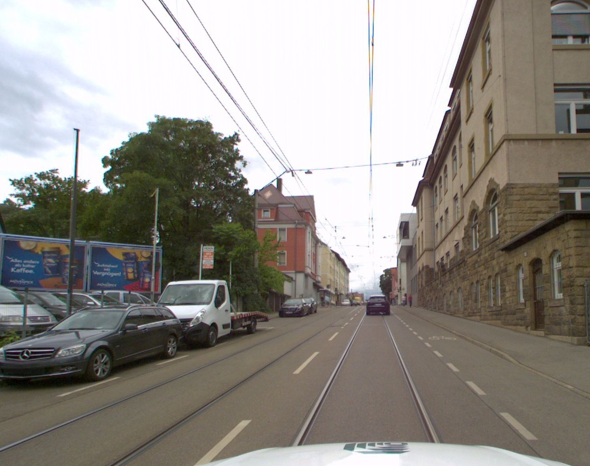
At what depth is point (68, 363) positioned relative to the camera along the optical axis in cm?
777

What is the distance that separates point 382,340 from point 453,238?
21.0m

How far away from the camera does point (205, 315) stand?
12898mm

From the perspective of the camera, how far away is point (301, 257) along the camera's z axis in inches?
2070

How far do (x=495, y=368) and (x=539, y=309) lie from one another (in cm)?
638

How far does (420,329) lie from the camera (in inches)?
666

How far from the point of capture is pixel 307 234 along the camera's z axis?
2138 inches

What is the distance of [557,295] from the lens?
10859 mm

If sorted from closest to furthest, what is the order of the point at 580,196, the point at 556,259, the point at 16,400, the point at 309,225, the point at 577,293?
the point at 16,400
the point at 577,293
the point at 556,259
the point at 580,196
the point at 309,225

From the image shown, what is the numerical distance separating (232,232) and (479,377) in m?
22.6

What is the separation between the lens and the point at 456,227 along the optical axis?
3000 cm

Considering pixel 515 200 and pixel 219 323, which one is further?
pixel 515 200

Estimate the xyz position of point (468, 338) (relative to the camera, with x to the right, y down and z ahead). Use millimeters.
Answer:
(6043, 3556, 12460)

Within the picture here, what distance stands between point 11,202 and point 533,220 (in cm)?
5220

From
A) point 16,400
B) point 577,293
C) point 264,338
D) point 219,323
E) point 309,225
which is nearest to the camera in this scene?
point 16,400

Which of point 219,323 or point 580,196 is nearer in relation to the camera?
point 219,323

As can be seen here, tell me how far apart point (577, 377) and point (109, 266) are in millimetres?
25600

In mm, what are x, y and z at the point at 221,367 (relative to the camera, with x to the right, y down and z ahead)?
(-1542, 2916, 8708)

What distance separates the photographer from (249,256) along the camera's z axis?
2887cm

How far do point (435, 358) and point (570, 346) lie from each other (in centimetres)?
379

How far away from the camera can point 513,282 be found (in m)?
14.3

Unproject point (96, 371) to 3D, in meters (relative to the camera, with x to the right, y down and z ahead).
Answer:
(-3.75, 2.70, 8.20)

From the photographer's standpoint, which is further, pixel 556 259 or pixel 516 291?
pixel 516 291
